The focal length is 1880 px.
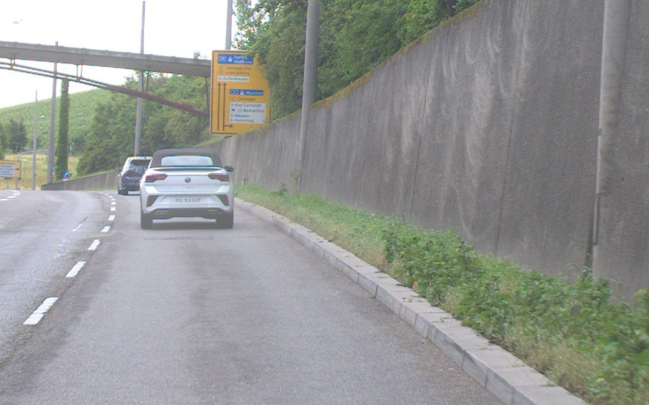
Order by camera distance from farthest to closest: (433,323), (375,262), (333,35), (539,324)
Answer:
1. (333,35)
2. (375,262)
3. (433,323)
4. (539,324)

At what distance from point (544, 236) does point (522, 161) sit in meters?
2.15

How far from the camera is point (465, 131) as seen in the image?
25711 millimetres

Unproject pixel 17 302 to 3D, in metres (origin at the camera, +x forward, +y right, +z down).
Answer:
(18.88, -3.10, 1.01)

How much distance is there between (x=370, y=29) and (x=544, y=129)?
82.2 feet

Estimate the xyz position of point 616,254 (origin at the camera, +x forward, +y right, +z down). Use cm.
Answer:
(1581, 245, 43)

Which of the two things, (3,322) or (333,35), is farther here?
(333,35)

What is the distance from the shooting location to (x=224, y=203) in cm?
3462

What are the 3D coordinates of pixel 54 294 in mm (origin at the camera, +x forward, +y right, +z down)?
(19802, -2853, 969)

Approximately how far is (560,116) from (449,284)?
329cm

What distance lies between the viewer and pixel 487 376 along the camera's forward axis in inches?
496

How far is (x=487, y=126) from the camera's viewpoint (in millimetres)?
23892

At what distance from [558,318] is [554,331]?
0.72 metres

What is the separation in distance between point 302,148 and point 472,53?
29065 millimetres

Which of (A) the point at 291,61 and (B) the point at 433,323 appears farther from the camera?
(A) the point at 291,61

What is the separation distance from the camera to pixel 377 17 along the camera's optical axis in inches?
1669

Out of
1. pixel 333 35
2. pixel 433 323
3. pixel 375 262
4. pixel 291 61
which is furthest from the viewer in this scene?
pixel 291 61

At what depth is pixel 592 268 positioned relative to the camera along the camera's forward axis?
16.3 m

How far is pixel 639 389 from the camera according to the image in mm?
9600

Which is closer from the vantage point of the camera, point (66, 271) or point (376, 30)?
point (66, 271)

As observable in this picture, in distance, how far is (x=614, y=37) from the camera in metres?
17.0

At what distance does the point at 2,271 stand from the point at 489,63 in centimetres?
678

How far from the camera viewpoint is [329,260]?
85.9 feet
